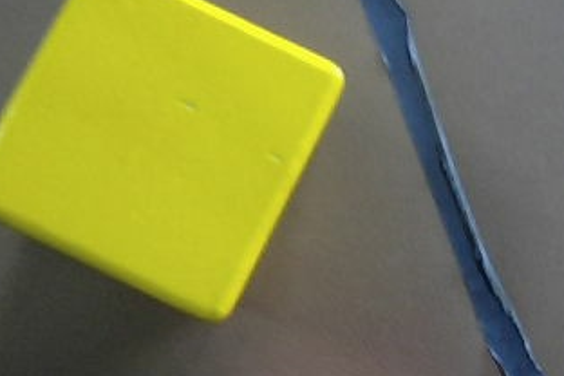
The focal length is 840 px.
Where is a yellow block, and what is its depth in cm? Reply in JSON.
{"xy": [147, 150], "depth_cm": 14.2}
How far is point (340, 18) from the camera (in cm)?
19.7
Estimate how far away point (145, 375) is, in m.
0.187
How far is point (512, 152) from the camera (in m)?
0.196
